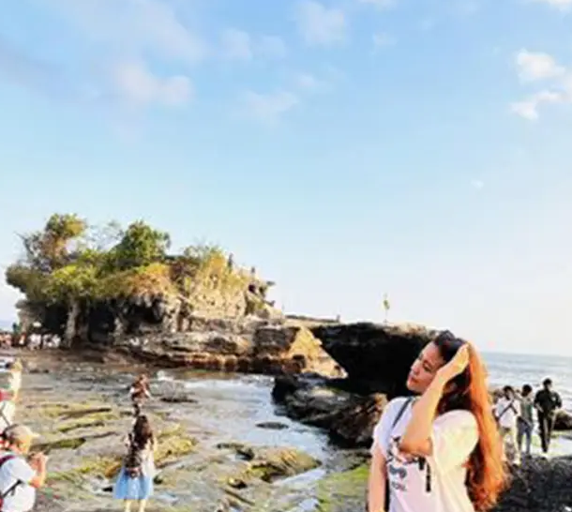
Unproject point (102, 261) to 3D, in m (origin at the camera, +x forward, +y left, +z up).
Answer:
(59.17, 20.60, -0.84)

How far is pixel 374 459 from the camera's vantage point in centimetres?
301

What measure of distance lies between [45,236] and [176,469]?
5983 cm

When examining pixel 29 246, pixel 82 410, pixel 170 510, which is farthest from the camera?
pixel 29 246

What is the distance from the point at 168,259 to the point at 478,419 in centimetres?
5911

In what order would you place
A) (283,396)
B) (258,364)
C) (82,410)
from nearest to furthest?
(82,410) → (283,396) → (258,364)

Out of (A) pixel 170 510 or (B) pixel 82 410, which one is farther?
(B) pixel 82 410

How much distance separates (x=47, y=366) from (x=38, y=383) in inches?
424

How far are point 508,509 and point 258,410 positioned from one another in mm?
16354

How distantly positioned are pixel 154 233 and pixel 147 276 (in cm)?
900

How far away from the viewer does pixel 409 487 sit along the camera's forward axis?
109 inches

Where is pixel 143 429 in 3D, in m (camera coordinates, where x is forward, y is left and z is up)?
(8.62, 2.41, -2.97)

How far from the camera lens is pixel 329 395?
25873 millimetres

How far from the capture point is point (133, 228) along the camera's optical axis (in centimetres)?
6123

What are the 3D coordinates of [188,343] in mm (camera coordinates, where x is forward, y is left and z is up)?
(48429, 9222, -8465)

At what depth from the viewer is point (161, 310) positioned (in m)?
50.8

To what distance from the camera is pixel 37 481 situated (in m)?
5.57

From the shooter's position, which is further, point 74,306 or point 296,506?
point 74,306

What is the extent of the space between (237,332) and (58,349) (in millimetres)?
20019

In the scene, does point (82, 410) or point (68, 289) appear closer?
point (82, 410)

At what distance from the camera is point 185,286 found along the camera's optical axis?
55.4 m

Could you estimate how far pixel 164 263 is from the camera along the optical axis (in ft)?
194

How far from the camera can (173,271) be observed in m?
57.8
